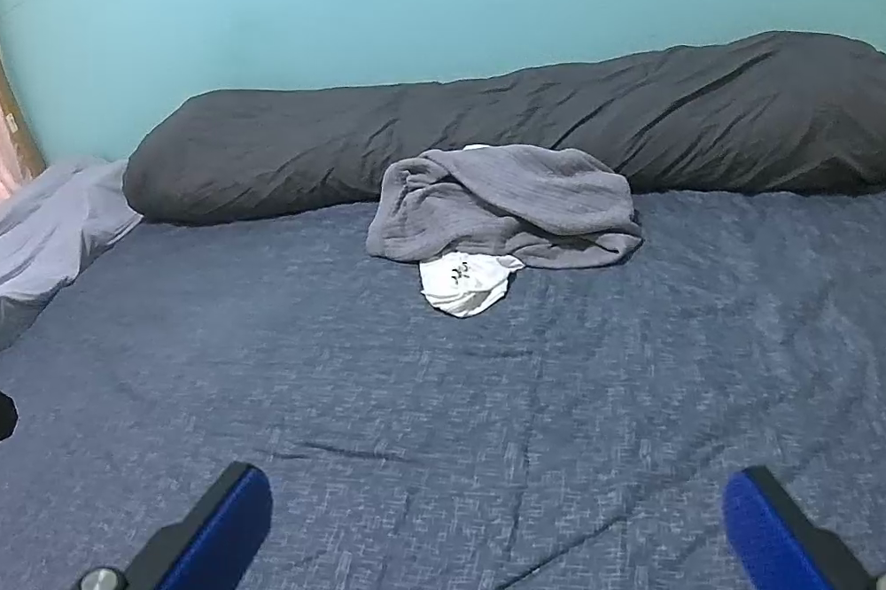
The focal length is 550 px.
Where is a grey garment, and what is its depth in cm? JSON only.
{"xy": [537, 206], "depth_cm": 83.5}
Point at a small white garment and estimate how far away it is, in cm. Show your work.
Location: (458, 283)
Endpoints: (420, 281), (507, 287)
Size in the image = sqrt((507 - 420)^2 + (287 - 281)^2) = 87 px
Real size: about 13.0 cm
Distance = focal length * real size / size in the image = 550 * 13.0 / 87 = 82.2 cm
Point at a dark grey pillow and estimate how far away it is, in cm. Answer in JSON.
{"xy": [773, 111], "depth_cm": 83.7}
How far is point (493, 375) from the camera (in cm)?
65.5
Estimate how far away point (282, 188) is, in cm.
102.4
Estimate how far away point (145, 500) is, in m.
0.522
